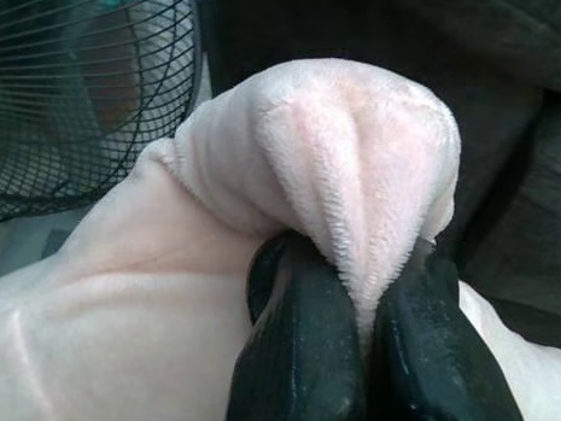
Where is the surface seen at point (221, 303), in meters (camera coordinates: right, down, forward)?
(-0.014, 0.022, 0.117)

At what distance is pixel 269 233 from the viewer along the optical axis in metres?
0.102

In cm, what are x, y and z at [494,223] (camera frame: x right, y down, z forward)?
(15.4, 0.9, 34.1)

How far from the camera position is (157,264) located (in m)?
0.123

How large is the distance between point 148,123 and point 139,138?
15 mm

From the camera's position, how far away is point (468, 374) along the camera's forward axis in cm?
5.7

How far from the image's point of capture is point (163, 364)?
11.6 cm

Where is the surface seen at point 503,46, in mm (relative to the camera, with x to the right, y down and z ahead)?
(107, -79, 227)

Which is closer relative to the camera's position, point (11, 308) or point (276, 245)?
point (276, 245)

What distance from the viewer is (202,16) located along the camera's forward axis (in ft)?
0.998

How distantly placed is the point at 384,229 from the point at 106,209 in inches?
3.16

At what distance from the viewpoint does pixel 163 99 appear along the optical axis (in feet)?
1.139

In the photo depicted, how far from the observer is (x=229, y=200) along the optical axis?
0.107 meters

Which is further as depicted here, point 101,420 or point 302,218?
point 101,420

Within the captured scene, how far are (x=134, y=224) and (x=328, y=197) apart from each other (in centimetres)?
6.7

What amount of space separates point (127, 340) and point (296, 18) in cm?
20.8

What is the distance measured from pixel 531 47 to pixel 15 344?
23.7 centimetres

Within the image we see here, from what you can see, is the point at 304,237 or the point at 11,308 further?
the point at 11,308

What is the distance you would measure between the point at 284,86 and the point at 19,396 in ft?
0.323

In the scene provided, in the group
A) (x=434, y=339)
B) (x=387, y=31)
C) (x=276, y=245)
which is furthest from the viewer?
(x=387, y=31)

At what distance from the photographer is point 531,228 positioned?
32.5 cm

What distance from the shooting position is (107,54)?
323 mm

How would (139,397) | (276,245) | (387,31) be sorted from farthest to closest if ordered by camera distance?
(387,31) → (139,397) → (276,245)
